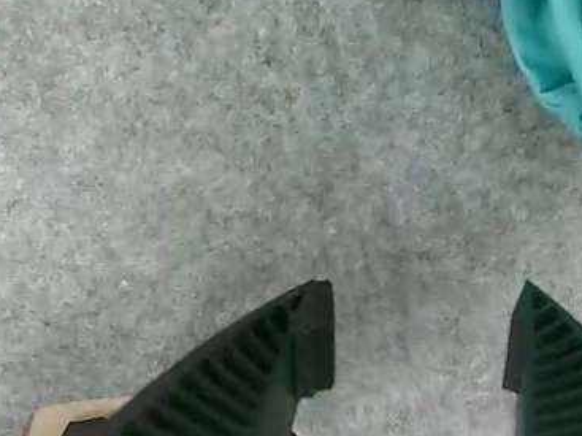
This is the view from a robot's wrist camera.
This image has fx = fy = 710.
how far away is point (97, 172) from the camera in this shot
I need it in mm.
Approximately 234 mm.
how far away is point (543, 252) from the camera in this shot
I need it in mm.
Approximately 232 mm.
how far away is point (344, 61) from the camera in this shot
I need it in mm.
Approximately 215 mm.
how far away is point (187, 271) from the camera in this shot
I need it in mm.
Approximately 242 mm.
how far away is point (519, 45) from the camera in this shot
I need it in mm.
Approximately 186 mm.
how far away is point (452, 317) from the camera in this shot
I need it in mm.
Approximately 244 mm.
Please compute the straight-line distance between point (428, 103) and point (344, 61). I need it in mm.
The distance is about 29 mm.
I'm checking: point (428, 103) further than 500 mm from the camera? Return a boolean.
False
